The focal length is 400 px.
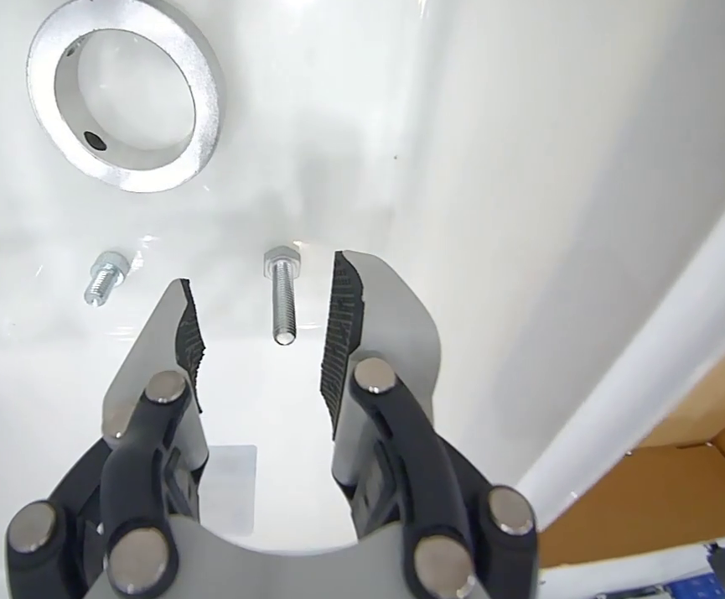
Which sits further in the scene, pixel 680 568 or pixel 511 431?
pixel 680 568

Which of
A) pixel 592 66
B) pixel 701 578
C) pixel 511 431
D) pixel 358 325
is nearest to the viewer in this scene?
pixel 358 325

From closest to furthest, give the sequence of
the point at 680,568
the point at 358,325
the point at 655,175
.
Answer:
the point at 358,325, the point at 655,175, the point at 680,568

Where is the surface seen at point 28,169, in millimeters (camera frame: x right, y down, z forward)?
(-107, -41, 112)

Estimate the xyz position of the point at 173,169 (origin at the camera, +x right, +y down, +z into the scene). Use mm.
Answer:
(-58, -39, 115)

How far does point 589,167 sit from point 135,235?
6.44 inches

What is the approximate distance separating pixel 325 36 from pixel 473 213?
81 millimetres

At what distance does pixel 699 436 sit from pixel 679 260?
0.690 ft

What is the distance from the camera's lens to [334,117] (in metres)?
0.122

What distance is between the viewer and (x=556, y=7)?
114 mm

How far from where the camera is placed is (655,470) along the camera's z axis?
1.002 ft

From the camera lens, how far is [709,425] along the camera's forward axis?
1.017 ft

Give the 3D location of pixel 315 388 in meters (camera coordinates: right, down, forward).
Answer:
(-0.027, 0.047, 0.214)

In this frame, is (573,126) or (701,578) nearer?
(573,126)

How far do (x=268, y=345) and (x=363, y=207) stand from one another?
8.1cm

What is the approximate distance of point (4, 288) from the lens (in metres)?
0.138

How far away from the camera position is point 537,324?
204 mm

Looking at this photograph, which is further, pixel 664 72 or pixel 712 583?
pixel 712 583

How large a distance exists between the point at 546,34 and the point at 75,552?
0.538 ft

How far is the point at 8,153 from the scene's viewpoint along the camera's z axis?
0.107m

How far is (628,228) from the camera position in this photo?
0.560ft

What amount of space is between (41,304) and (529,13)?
0.651 feet

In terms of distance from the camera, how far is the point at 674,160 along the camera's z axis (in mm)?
152
